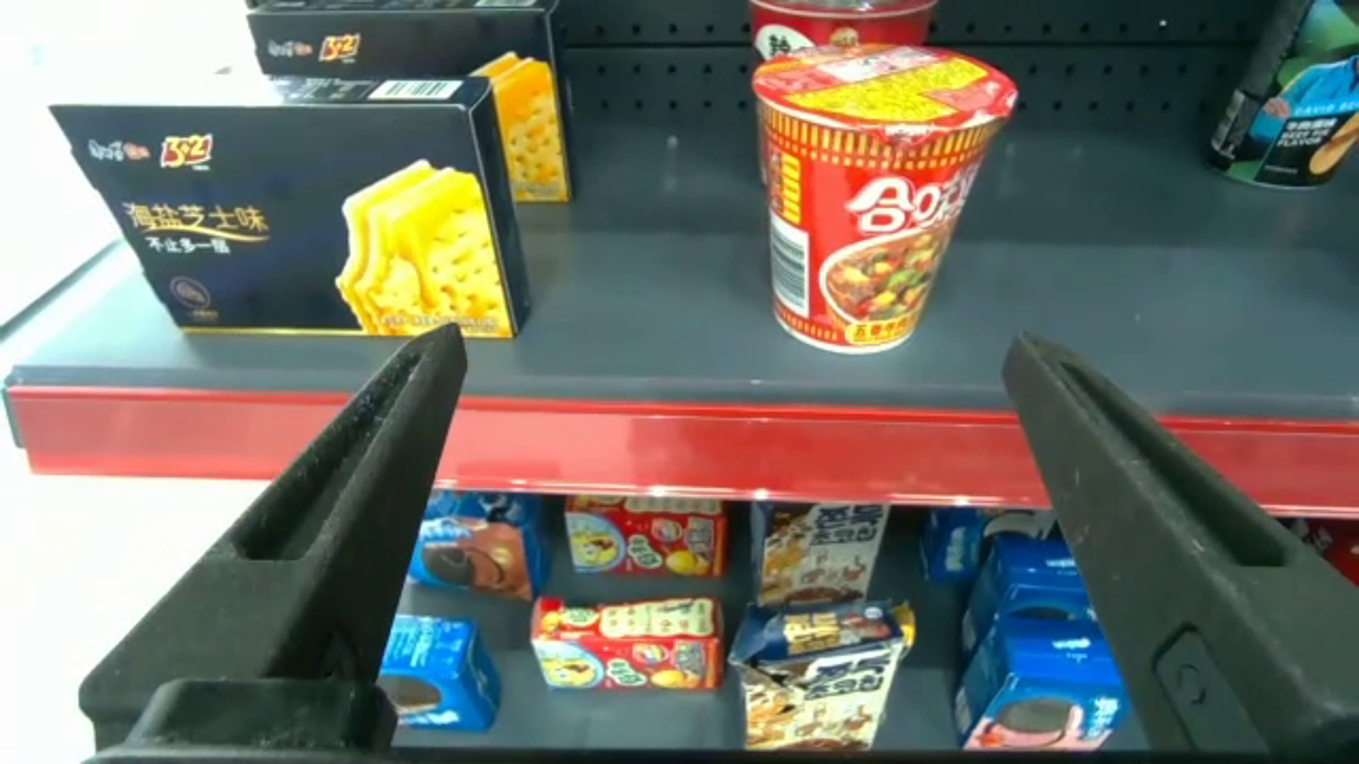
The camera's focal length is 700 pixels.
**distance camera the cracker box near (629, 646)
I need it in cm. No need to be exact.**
Approx. 56 cm

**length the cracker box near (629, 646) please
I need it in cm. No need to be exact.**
Approx. 15 cm

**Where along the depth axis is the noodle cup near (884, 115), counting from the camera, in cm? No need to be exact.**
Approx. 23 cm

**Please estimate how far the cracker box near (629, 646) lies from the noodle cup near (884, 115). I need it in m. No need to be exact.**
Approx. 0.46 m

